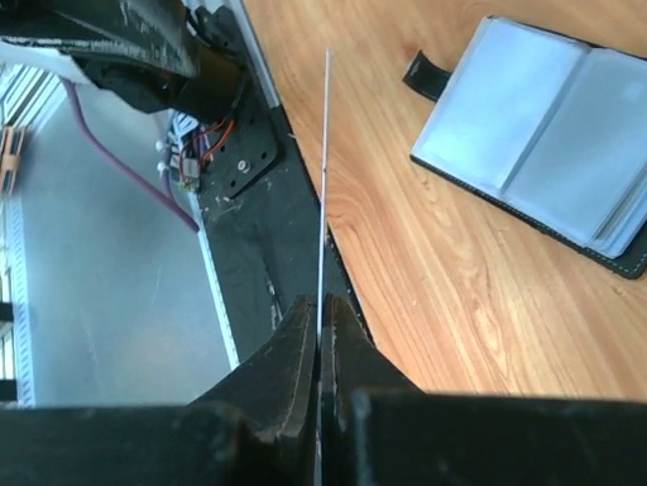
The surface at (206,376) appears at a camera distance of 453 mm.
The surface at (206,376) lies at a distance from the surface at (142,258) of about 159 mm.
Along the camera's viewing axis, the surface at (407,371) is 341 mm out.
